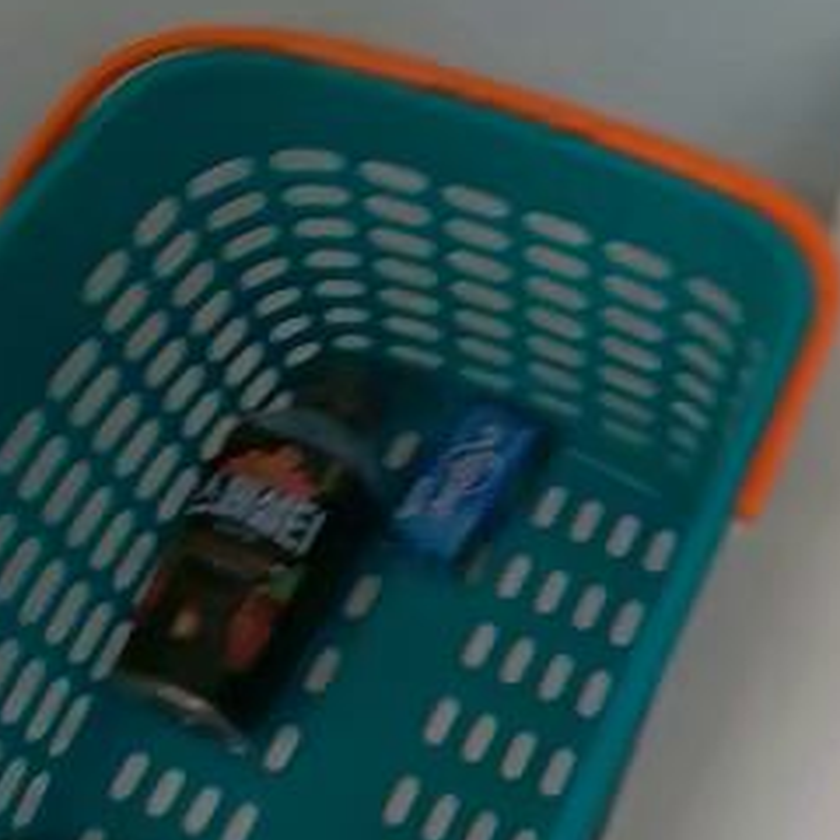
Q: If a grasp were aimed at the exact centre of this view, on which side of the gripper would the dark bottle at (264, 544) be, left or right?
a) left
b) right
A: a)
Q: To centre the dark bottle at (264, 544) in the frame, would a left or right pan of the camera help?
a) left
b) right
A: a)
